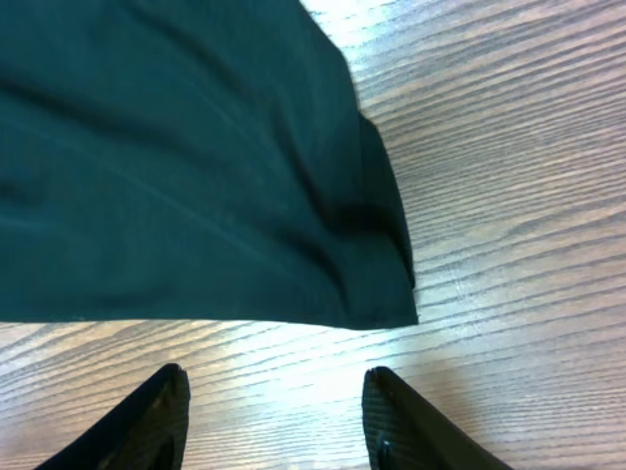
The Euclidean distance from the gripper fingertips to the dark fabric at (125,167) is 7.1 in.
